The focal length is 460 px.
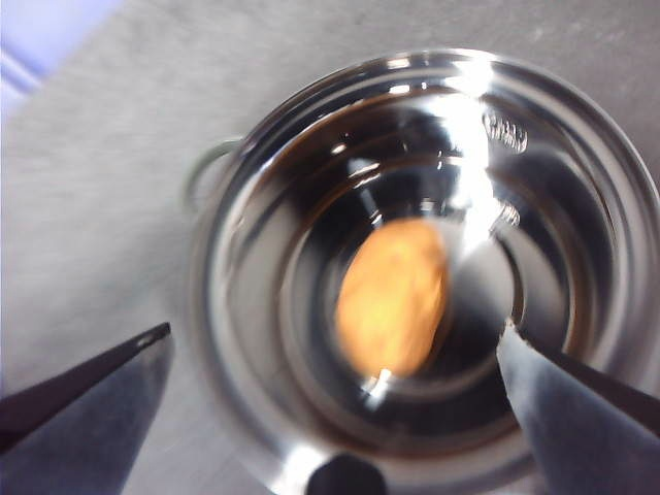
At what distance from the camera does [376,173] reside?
1.100 feet

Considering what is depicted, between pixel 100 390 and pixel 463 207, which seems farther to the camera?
pixel 463 207

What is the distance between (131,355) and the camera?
0.106 m

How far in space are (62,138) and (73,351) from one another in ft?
0.872

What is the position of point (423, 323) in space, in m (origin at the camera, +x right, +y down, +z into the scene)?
(0.046, 0.042, 0.252)

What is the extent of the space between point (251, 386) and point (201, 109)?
1.175ft

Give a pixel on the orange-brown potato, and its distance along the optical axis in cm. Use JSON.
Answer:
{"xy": [392, 299], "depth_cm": 25.3}

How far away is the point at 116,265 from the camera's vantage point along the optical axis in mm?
454

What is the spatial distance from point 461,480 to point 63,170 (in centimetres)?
52.7

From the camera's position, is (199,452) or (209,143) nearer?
(199,452)

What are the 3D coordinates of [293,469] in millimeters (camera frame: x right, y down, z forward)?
(-20, 101, 211)

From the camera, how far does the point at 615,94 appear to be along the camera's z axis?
37.1 cm

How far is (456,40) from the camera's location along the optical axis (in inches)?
17.29

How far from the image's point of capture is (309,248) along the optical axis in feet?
1.138

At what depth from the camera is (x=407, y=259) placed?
25.9cm

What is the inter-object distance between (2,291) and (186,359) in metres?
0.242

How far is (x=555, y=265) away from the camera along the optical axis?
11.24 inches

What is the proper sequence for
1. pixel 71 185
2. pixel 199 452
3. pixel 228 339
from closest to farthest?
pixel 228 339, pixel 199 452, pixel 71 185
